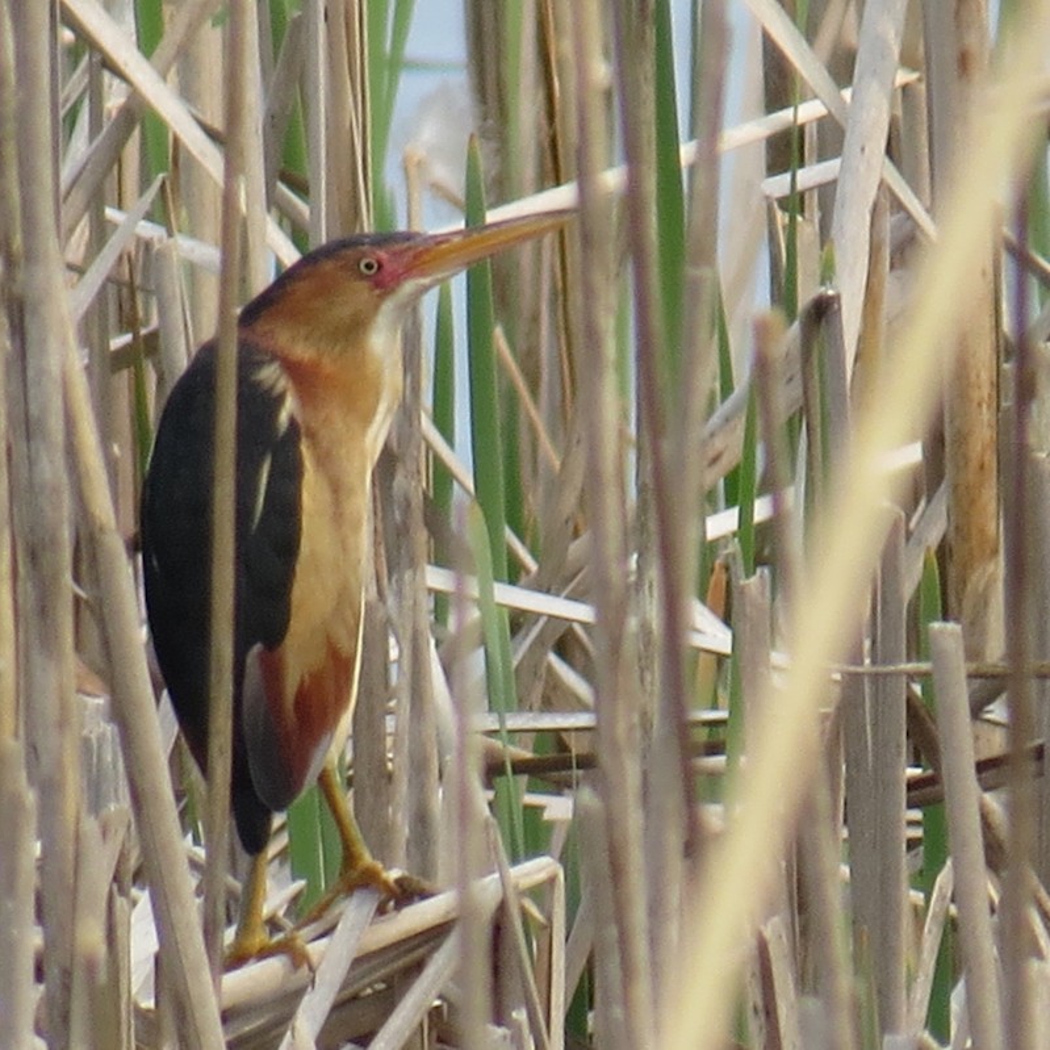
Operator: Please identify which of the least bittern and the spot at pixel (80,455) is nearest the camera.
Robot: the spot at pixel (80,455)
Operator: Work out how far the spot at pixel (421,429) is from the camera's viewpoint. [mm] A rough figure will do.
Robot: 830 millimetres
Operator: Which one is deeper in the image, the spot at pixel (493,51) or the spot at pixel (38,497)?
Robot: the spot at pixel (493,51)
Operator: how far is it the spot at pixel (38,497) to the least bittern near (293,523)
[mm] A rough figure will do.
Robot: 292 millimetres
